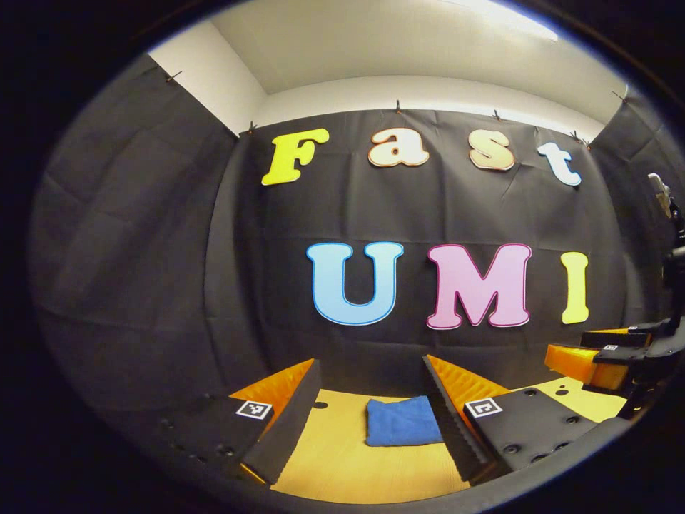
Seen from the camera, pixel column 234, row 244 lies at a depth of 36in.
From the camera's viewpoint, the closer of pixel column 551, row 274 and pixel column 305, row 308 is pixel column 551, row 274.
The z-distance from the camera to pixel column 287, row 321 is 34in.
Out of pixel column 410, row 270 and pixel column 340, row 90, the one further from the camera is pixel column 340, row 90.
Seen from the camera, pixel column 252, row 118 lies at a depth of 47in.
